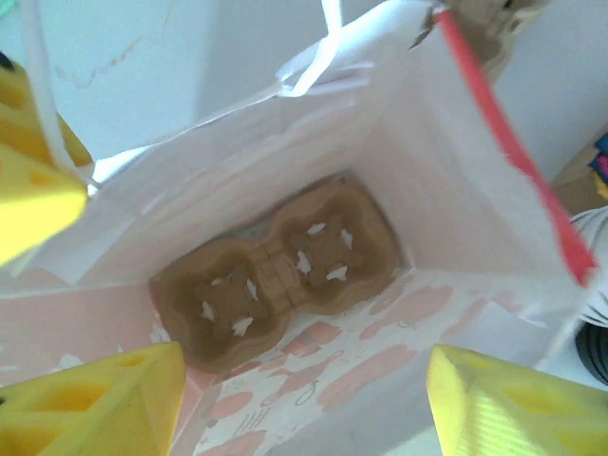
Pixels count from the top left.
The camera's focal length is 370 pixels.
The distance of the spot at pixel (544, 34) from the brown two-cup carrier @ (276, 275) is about 40.1 centimetres.
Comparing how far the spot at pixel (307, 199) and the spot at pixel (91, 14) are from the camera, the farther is the spot at pixel (91, 14).
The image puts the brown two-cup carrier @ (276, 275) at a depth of 34.1 centimetres.
